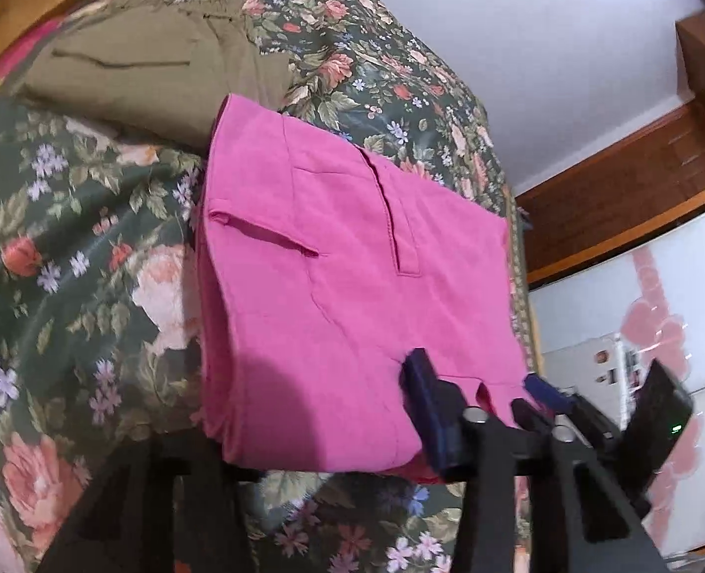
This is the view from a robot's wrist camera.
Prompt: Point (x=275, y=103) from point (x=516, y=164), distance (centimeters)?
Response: 230.0

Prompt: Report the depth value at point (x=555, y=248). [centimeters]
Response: 177.8

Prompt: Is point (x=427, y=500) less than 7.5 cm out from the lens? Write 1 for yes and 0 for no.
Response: 0

